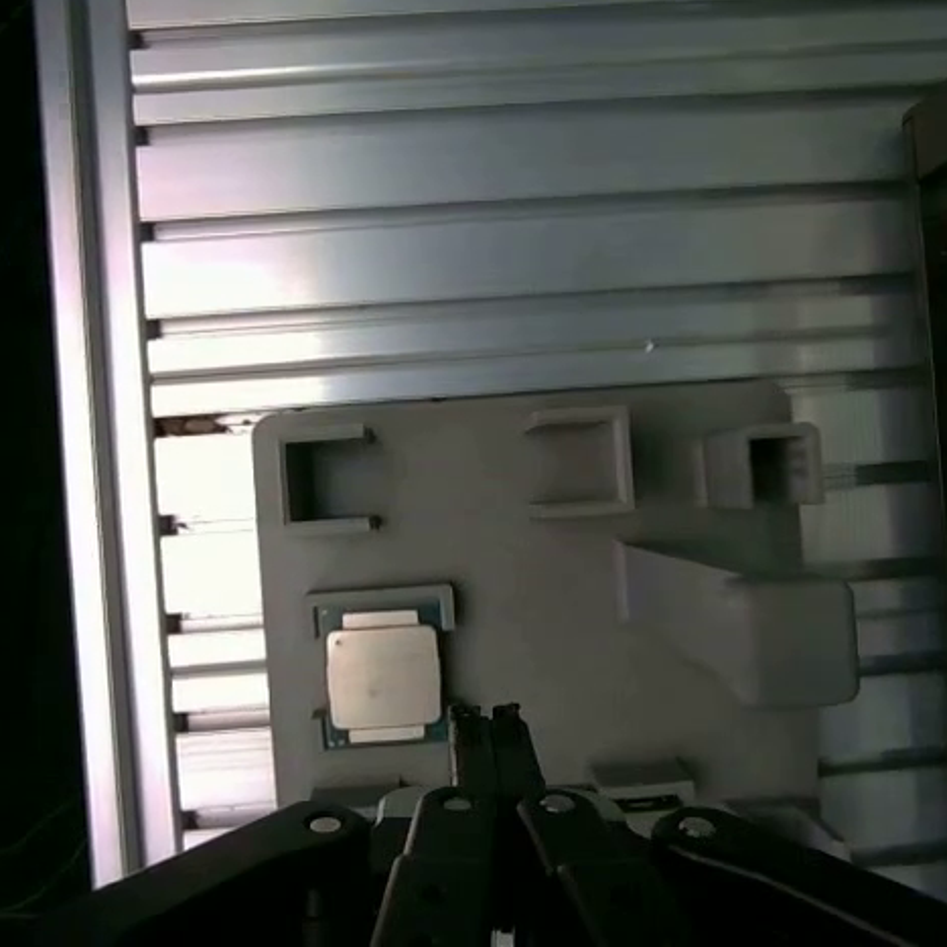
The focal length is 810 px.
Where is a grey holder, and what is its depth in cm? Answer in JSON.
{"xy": [775, 637], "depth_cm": 18.3}
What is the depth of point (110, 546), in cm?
32.4
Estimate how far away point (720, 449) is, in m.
0.303
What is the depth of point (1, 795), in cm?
115.4
